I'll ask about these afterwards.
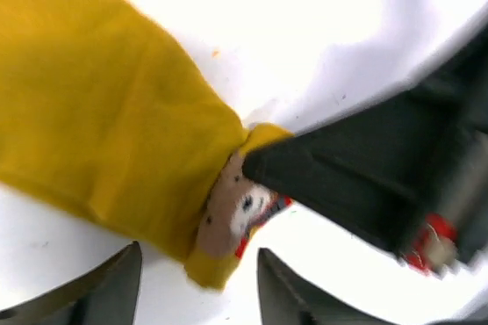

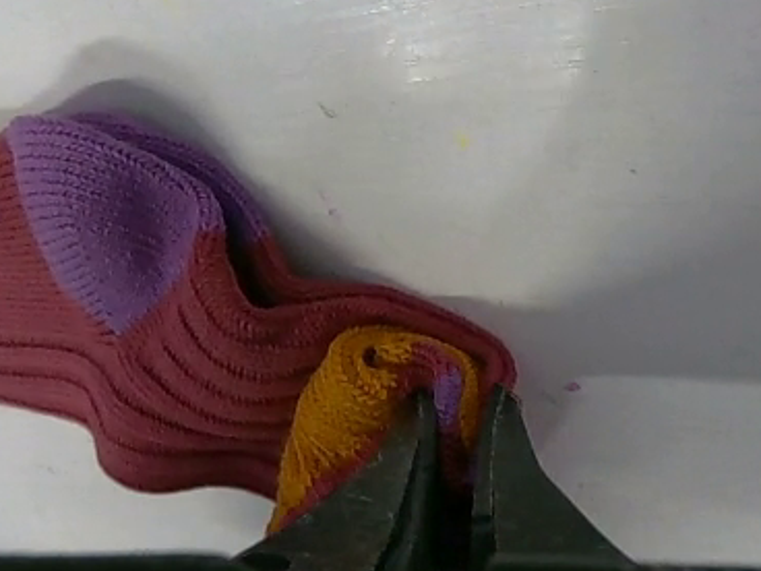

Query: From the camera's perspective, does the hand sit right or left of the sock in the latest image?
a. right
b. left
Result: a
